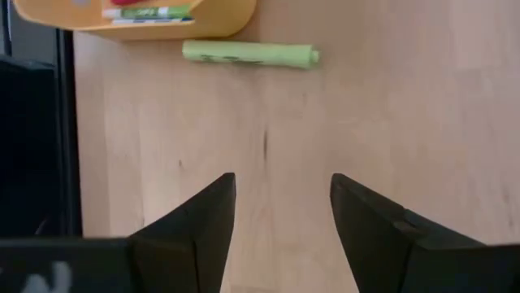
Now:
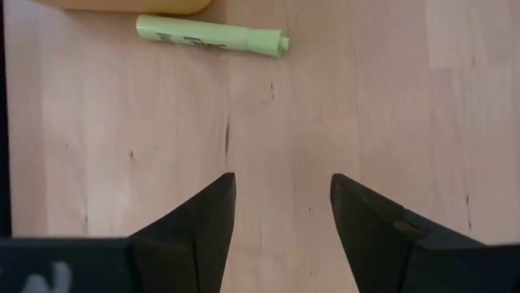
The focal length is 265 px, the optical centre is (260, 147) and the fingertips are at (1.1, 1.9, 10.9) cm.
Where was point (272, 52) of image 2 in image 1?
[304, 65]
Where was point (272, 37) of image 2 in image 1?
[303, 51]
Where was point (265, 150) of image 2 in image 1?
[299, 155]
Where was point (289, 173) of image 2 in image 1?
[323, 177]
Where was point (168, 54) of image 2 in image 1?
[211, 73]
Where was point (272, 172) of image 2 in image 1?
[306, 176]
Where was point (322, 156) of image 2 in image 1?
[353, 160]
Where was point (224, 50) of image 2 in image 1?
[260, 65]
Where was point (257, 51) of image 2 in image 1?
[290, 65]
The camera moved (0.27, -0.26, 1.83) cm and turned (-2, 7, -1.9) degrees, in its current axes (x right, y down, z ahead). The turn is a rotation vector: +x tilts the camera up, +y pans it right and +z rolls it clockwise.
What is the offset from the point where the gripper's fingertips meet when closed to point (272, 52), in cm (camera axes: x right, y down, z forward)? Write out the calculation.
Match in image 1: (304, 65)
Lens distortion: small
With the camera's turn undone = (304, 65) rotated by (2, -7, 1.9) degrees = (274, 57)
Parallax in y = 57 - 52 = 5 px, too small to triangulate
Depth by eye ≈ 19.0 cm
Right of the camera = (x - centre x) · depth / focal length = (272 - 260) · 19.0 / 265 = 0.9 cm
Down from the camera = (y - centre y) · depth / focal length = (52 - 147) · 19.0 / 265 = -6.8 cm
From the fingertips = (right, down, depth) - fingertips = (0.9, -6.8, 19.0) - (1.1, 1.9, 10.9) = (-0.2, -8.7, 8.1) cm
Between the fingers? no
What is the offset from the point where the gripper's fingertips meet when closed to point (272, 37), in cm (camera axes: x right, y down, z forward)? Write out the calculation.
Match in image 1: (303, 51)
Lens distortion: small
With the camera's turn undone = (303, 51) rotated by (2, -7, 1.9) degrees = (274, 43)
Parallax in y = 43 - 37 = 6 px, too small to triangulate
Depth by eye ≈ 18.6 cm
Right of the camera = (x - centre x) · depth / focal length = (272 - 260) · 18.6 / 265 = 0.8 cm
Down from the camera = (y - centre y) · depth / focal length = (37 - 147) · 18.6 / 265 = -7.7 cm
From the fingertips = (right, down, depth) - fingertips = (0.8, -7.7, 18.6) - (1.1, 1.9, 10.9) = (-0.3, -9.6, 7.7) cm
Between the fingers? no
